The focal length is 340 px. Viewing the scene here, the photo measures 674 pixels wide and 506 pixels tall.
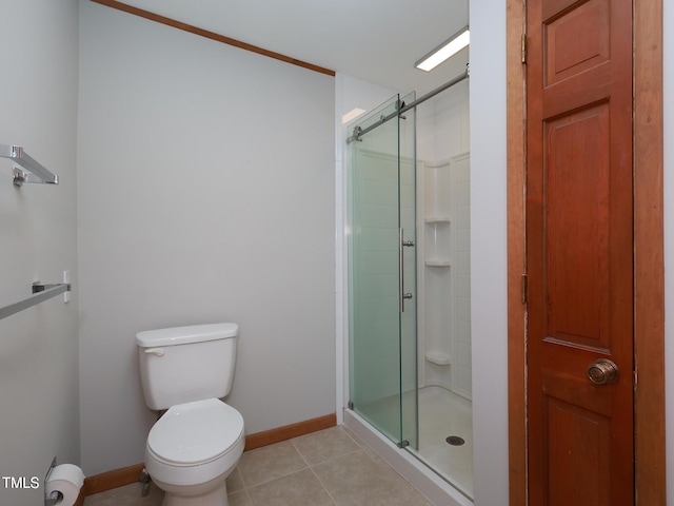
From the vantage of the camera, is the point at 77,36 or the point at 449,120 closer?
the point at 77,36

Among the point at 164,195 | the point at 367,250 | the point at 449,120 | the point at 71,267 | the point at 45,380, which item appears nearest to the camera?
the point at 45,380

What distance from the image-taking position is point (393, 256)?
2064 mm

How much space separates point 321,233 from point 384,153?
0.68m

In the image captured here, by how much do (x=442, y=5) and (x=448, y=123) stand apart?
43.1 inches

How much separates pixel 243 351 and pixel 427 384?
1.69 m

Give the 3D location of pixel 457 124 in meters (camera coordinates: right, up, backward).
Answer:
(0.95, 1.01, -2.70)

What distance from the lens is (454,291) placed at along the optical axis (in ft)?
9.16

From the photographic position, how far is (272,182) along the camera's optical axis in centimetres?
219

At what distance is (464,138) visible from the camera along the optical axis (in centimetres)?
265

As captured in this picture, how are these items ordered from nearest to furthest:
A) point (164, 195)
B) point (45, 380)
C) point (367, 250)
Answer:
1. point (45, 380)
2. point (164, 195)
3. point (367, 250)

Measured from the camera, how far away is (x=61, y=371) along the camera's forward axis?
4.69 ft

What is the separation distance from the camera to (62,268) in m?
1.47

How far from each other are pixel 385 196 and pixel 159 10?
1.58 m

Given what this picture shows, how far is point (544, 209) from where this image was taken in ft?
3.64

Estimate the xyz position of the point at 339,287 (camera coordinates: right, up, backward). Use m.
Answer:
(0.02, -0.24, -2.45)

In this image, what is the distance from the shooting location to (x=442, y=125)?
2836 millimetres

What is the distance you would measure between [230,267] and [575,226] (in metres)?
1.71

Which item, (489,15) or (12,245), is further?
(489,15)

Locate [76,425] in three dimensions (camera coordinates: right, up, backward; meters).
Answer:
(-1.25, -0.83, -1.65)

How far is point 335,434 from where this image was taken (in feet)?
7.57

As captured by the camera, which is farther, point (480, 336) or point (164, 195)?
point (164, 195)

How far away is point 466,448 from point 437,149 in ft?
7.29
